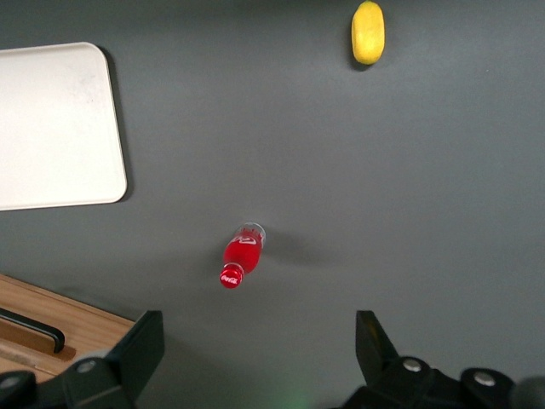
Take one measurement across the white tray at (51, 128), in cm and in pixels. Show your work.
Physical span ~ 27.5 cm
Edges: (53, 45), (64, 205)
Apparent span = sqrt((64 - 53)**2 + (205 - 45)**2) = 160 px
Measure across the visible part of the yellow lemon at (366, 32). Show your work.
Physical span ~ 4.8 cm
Edges: (351, 32), (385, 32)
Apparent span = 385 - 351 = 34 px
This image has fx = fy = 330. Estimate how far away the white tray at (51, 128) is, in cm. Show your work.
Distance from the camera = focal length * physical span / apparent span = 330 * 27.5 / 160 = 56.7 cm
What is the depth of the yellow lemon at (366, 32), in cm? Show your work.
Distance from the camera = focal length * physical span / apparent span = 330 * 4.8 / 34 = 46.6 cm
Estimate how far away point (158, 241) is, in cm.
60.6
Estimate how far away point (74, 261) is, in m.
0.622
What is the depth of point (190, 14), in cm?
52.8
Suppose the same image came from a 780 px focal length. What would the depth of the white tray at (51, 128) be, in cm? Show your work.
Distance from the camera = focal length * physical span / apparent span = 780 * 27.5 / 160 = 134.1 cm
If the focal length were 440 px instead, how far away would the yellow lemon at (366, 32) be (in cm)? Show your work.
Distance from the camera = focal length * physical span / apparent span = 440 * 4.8 / 34 = 62.1 cm
